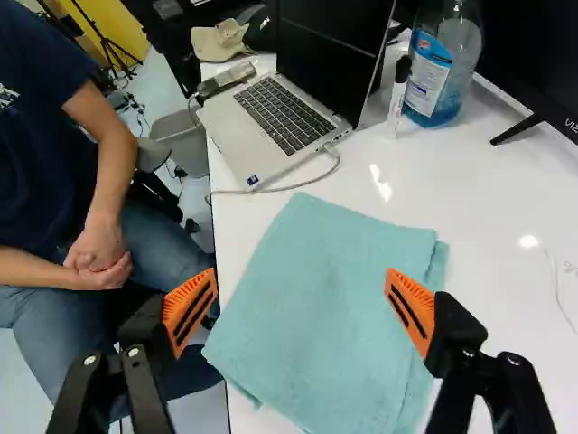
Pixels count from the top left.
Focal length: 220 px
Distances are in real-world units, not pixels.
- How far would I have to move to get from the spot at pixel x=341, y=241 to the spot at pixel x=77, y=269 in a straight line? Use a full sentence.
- Between the spot at pixel x=341, y=241 and the spot at pixel x=77, y=269, the distance is 60 cm.
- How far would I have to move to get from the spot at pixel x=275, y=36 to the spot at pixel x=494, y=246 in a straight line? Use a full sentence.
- Between the spot at pixel x=275, y=36 and the spot at pixel x=494, y=246, the distance is 69 cm.
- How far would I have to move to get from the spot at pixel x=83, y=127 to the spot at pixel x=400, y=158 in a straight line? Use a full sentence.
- Between the spot at pixel x=83, y=127 and the spot at pixel x=400, y=158, the distance is 72 cm.
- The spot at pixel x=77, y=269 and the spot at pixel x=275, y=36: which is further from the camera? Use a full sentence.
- Of the spot at pixel x=77, y=269 and the spot at pixel x=275, y=36, the more distant from the viewpoint is the spot at pixel x=275, y=36.
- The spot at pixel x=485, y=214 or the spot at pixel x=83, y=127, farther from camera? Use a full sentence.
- Comparing the spot at pixel x=83, y=127 and the spot at pixel x=485, y=214, the more distant object is the spot at pixel x=83, y=127.
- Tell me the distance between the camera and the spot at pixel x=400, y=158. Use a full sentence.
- The spot at pixel x=400, y=158 sits 34 cm from the camera.
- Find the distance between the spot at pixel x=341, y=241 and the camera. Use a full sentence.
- The spot at pixel x=341, y=241 appears at a camera distance of 28 cm.
